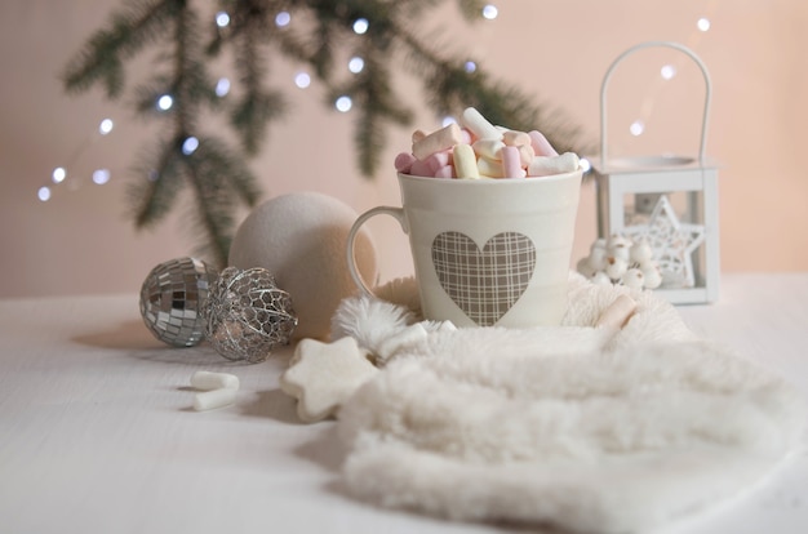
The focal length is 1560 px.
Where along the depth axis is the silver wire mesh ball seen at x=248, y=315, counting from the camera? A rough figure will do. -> about 81cm
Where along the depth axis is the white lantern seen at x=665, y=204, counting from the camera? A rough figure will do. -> about 93cm
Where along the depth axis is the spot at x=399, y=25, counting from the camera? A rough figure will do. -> about 104cm
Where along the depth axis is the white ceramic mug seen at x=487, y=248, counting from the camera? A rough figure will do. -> about 77cm
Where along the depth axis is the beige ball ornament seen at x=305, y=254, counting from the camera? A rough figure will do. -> about 85cm
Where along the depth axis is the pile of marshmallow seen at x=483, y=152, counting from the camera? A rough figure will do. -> about 78cm
